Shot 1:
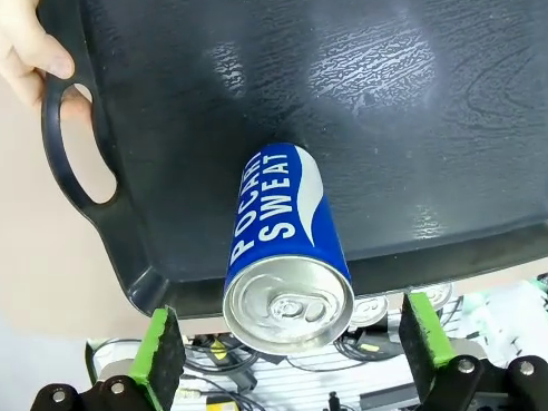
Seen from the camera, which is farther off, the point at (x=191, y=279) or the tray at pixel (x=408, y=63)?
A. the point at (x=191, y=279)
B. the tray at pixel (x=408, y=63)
A
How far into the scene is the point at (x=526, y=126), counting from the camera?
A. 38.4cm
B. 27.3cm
B
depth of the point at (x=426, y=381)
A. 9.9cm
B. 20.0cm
A
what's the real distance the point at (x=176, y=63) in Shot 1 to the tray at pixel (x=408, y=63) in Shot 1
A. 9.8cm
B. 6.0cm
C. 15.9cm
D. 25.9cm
C
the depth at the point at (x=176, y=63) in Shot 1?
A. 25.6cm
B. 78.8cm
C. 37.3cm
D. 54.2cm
A
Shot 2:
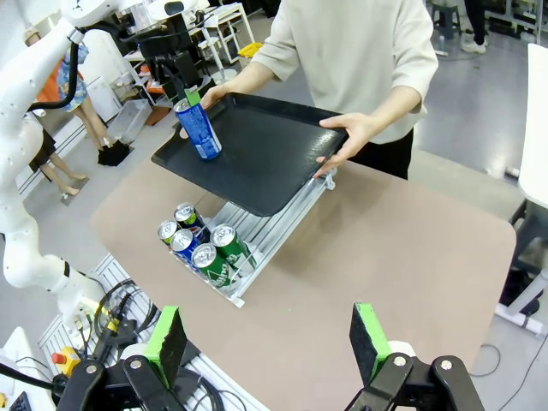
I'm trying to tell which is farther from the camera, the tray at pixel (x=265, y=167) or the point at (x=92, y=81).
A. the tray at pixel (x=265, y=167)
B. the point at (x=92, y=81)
B
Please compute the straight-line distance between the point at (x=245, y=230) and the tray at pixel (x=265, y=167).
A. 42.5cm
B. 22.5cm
B
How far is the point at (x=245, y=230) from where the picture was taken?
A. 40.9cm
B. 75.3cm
B
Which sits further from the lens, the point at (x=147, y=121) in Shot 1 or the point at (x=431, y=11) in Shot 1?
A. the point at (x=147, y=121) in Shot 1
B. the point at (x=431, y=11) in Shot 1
A
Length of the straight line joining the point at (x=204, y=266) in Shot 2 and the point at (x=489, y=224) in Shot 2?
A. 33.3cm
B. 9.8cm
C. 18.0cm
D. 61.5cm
D
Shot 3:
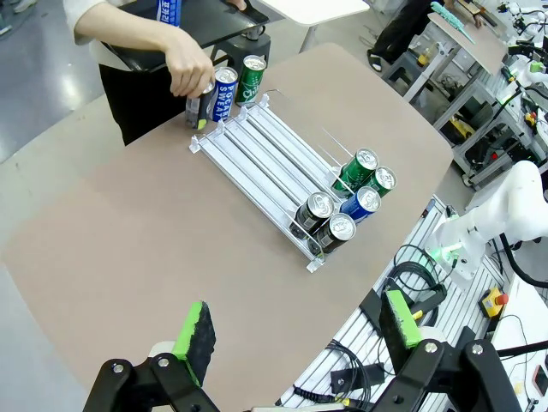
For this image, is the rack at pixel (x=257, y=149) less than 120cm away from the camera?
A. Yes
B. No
A
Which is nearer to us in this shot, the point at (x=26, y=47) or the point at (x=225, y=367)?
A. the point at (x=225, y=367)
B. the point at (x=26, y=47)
A
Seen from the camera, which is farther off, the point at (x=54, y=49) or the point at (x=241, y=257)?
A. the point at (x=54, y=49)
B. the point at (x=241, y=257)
A
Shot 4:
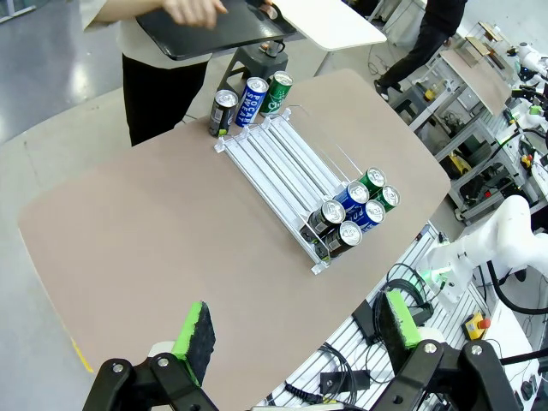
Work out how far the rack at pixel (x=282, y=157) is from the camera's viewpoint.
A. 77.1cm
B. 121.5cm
A
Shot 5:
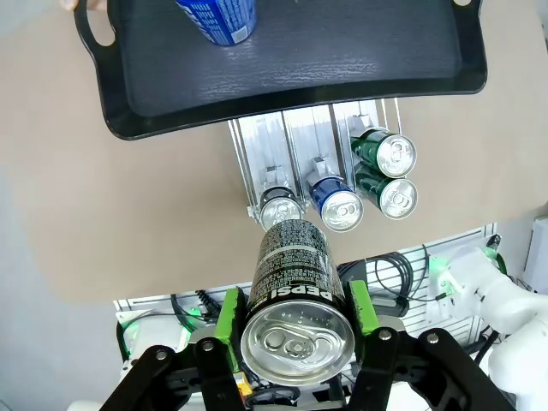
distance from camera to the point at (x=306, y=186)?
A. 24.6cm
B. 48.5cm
B
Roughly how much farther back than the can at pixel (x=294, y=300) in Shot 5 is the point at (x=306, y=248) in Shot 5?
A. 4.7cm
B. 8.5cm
A
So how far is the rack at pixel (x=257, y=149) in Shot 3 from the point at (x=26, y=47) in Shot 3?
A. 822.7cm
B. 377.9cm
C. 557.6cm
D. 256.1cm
D
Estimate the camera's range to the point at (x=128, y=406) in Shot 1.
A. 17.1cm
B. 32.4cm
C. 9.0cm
C
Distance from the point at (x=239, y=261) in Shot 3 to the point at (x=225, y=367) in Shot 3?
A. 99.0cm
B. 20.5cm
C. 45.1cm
B
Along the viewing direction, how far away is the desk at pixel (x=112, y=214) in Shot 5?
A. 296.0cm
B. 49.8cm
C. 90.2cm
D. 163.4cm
B
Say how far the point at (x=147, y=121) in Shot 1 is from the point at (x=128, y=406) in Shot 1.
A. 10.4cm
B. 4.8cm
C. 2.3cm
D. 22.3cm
D
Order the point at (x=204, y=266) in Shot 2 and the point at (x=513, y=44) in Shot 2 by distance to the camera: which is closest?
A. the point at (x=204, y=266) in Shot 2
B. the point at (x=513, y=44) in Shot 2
A
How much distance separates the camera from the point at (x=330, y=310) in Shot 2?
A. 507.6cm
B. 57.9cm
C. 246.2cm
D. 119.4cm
B
